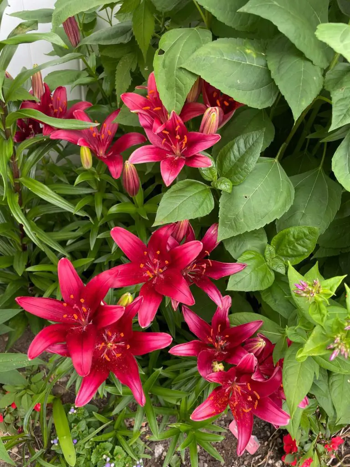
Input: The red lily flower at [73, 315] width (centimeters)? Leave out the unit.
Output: 12.6
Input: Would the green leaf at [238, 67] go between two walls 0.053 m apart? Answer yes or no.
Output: no
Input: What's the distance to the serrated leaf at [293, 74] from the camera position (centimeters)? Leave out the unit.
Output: 79.1
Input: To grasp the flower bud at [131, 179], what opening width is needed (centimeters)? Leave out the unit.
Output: 2.5
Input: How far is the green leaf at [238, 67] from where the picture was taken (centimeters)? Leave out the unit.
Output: 81.6
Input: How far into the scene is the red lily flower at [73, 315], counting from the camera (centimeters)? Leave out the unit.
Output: 83.1
